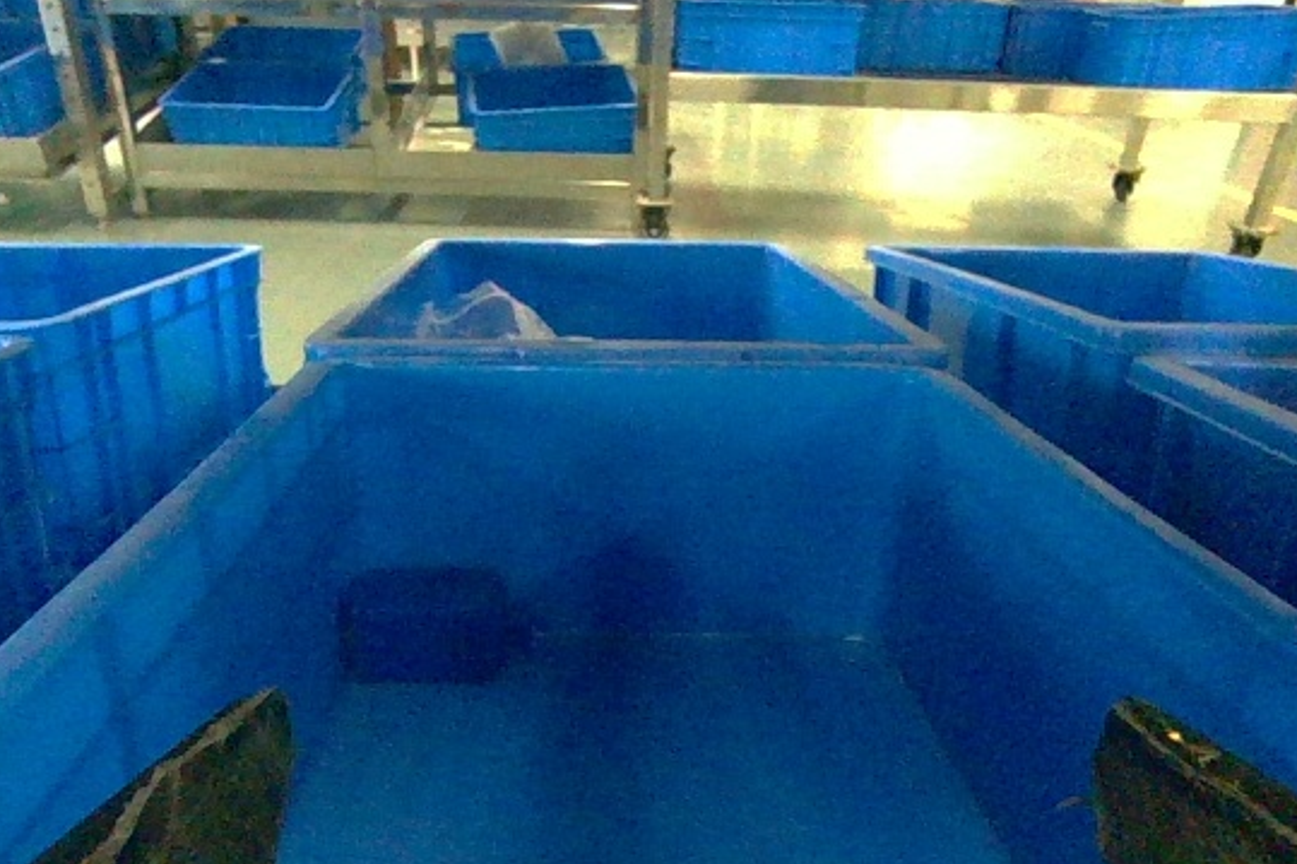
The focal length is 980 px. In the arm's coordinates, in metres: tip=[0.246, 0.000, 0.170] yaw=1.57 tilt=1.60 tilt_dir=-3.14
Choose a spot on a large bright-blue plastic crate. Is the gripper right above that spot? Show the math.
Large bright-blue plastic crate: pixel (104, 667)
Spot straight below the gripper: below the picture
Gap right in the picture ≈ -0.134 m
Gap up in the picture ≈ 0.119 m
Picture right, in the arm's axes = (cos(yaw), sin(yaw)) = (cos(1.57), sin(1.57)) = (0.001, 1.000)
Picture up, in the arm's axes = (-sin(yaw), cos(yaw)) = (-1.000, 0.001)
Move = gap right × picture right + gap up × picture up = -0.134 × (0.001, 1.000) + 0.119 × (-1.000, 0.001) = (-0.119, -0.134) m
Goal = tip + move = (0.246, 0.000) + (-0.119, -0.134) = (0.127, -0.134) m
Length of the move = √((-0.119)² + (-0.134)²) = 0.179 m
Lined up (within 0.02 m)? 0.179 ≥ 0.02, so no
